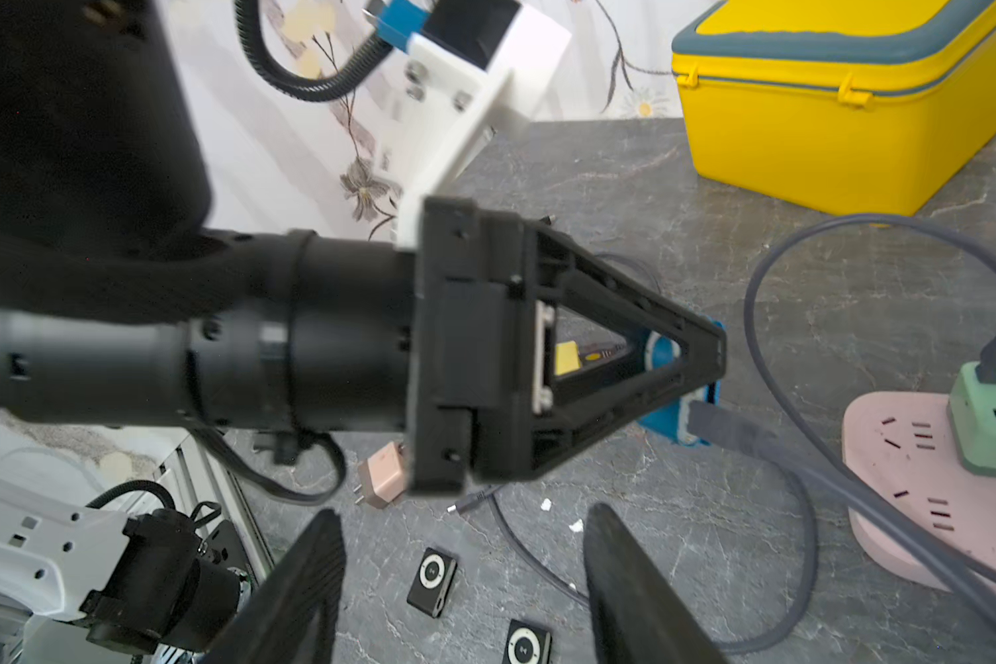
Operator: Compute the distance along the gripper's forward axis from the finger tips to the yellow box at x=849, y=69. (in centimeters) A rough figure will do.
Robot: 29 cm
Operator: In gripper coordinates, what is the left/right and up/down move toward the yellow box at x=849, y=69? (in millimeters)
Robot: Right by 282 mm and up by 73 mm
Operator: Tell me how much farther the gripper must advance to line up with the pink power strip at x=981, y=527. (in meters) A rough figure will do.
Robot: 0.09 m
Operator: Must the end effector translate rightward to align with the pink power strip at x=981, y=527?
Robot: Yep
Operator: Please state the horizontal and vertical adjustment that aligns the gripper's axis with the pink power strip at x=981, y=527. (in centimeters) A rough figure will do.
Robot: Right by 27 cm and down by 12 cm
